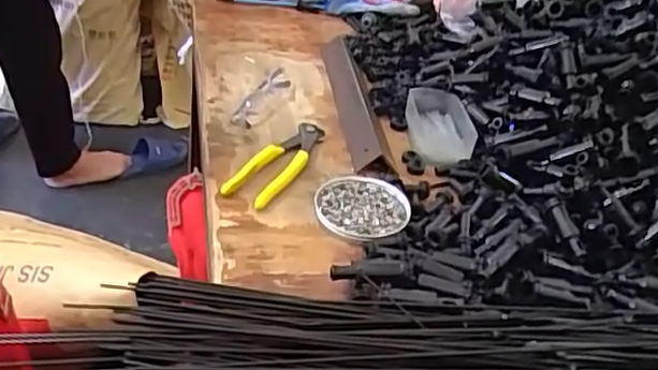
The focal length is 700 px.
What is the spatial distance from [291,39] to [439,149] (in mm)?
349

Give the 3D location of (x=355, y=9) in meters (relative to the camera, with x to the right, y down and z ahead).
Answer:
(0.041, -0.269, 1.068)

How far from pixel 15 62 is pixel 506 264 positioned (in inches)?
53.70

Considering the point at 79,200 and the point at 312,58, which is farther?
the point at 79,200

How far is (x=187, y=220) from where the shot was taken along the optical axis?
93.7 centimetres

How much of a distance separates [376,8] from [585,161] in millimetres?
484

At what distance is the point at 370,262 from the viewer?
583 mm

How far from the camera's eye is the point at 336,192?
0.679 m

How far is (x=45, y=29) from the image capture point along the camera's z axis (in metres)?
1.560

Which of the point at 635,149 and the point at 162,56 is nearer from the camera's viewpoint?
the point at 635,149

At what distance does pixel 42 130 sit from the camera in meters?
1.668

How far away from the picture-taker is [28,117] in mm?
1659

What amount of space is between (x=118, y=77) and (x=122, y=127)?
0.172 metres

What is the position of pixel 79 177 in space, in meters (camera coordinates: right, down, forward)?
(-0.645, -0.019, 1.800)

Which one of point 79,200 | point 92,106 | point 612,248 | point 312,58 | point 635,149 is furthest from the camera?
point 92,106

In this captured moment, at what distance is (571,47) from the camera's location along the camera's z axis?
80.6cm

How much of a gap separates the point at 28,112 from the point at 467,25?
1157 millimetres

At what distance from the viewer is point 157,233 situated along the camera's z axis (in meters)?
1.671

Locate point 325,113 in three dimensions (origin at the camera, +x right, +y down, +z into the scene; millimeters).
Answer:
(-4, -86, 834)

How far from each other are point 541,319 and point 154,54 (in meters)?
1.842

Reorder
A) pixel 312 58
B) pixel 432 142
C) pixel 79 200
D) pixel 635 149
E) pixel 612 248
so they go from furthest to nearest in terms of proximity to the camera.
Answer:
pixel 79 200
pixel 312 58
pixel 432 142
pixel 635 149
pixel 612 248

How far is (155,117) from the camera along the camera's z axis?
210.4cm

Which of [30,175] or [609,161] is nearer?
[609,161]
